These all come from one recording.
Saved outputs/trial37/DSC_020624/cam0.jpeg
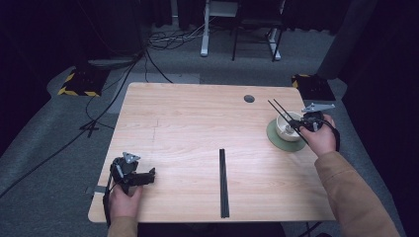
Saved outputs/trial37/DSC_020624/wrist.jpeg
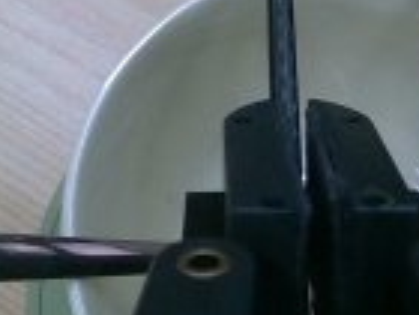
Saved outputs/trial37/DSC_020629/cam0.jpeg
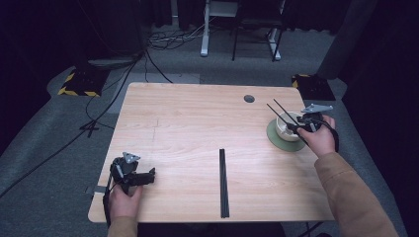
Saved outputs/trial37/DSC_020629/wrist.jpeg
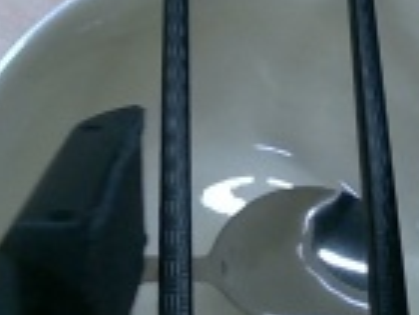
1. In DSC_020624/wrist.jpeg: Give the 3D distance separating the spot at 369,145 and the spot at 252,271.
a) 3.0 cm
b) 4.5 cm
a
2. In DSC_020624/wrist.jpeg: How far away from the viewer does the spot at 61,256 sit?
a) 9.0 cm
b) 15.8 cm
a
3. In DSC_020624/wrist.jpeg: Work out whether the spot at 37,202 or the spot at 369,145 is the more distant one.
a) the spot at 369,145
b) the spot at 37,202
b
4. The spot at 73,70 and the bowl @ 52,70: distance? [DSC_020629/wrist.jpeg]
0.5 cm.
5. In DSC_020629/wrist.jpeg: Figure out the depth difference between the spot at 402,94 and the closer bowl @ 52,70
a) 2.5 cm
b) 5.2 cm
a
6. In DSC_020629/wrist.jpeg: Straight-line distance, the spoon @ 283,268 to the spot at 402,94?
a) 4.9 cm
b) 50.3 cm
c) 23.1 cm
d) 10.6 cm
a
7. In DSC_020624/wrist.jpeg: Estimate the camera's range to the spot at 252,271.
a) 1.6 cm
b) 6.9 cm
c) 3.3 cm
b
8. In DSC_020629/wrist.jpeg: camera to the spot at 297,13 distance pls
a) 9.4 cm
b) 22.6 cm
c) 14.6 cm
c
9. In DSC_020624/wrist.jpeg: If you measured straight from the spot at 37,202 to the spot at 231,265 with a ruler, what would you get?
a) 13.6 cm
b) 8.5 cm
a
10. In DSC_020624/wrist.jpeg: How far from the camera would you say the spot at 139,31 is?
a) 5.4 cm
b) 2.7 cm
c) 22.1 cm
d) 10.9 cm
c
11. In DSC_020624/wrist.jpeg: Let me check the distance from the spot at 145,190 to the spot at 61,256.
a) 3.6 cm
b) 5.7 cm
b
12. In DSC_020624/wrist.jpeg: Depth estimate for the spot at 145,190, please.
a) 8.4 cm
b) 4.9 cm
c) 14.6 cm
c
